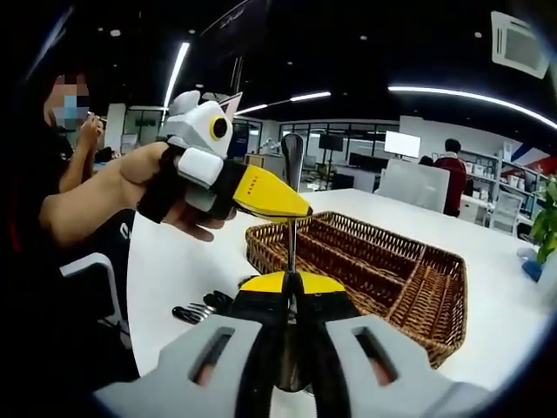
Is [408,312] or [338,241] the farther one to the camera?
[338,241]

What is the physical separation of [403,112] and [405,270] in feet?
17.964

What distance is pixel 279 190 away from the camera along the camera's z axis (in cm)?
11.7

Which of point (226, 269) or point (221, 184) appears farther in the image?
point (226, 269)

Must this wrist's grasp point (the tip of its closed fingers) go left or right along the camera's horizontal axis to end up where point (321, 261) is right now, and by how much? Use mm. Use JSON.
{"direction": "right", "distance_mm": 44}

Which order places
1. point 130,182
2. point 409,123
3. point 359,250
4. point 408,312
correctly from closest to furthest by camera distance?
point 130,182, point 408,312, point 359,250, point 409,123

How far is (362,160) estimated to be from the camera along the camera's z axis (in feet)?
14.332

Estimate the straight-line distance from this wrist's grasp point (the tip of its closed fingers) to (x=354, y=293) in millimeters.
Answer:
152

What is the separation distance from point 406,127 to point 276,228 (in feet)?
17.404

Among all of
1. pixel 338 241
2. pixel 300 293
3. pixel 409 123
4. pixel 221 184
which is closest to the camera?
pixel 300 293

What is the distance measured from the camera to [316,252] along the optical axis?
0.293 metres

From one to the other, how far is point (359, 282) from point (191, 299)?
230 millimetres

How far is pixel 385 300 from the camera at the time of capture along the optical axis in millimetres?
196

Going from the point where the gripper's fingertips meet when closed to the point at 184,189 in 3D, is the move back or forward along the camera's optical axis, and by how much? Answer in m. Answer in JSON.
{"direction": "forward", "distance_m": 0.026}

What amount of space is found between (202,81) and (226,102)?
425.9 cm

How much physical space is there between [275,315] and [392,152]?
10.745 feet

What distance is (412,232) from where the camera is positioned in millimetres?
494

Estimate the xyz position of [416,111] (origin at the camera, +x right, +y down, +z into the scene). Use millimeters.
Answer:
(3526, -2332, 3767)

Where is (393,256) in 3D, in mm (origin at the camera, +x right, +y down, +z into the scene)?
(181, 103, 266)

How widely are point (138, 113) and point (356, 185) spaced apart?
21.722ft

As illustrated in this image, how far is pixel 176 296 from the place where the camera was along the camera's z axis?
0.180 m

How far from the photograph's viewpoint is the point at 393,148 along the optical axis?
2678mm

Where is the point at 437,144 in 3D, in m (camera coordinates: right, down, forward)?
(3.827, -1.331, 3.446)

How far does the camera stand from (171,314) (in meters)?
0.148

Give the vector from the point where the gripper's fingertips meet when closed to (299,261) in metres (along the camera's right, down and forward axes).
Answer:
(0.010, 0.058, 0.177)

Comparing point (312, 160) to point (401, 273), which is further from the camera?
point (312, 160)

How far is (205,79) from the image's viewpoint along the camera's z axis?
354.9cm
